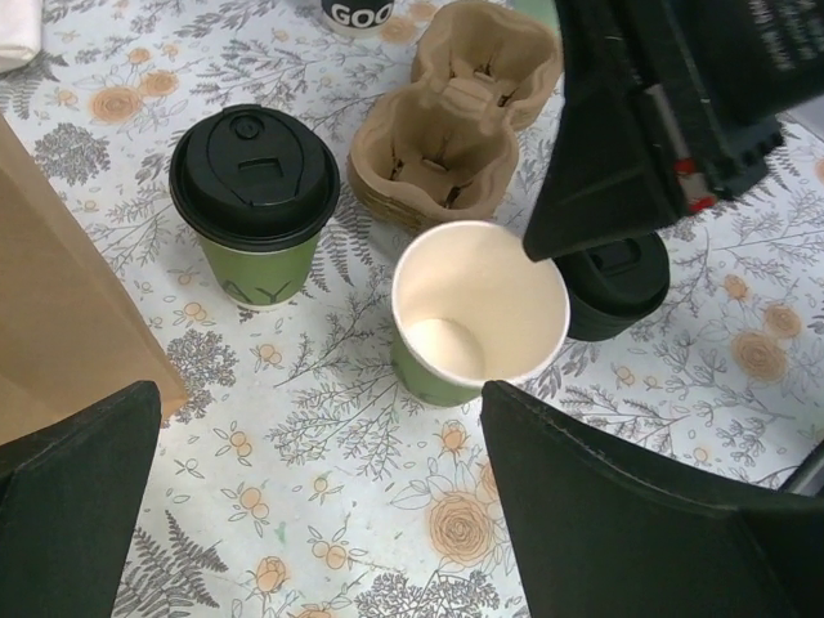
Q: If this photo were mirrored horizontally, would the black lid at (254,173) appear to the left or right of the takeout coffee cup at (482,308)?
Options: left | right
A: right
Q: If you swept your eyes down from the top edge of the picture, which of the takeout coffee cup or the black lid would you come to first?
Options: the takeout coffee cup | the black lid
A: the black lid
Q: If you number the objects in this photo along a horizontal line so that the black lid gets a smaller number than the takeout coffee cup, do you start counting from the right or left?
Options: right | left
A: left
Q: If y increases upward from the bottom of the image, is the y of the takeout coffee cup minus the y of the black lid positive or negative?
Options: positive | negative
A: negative
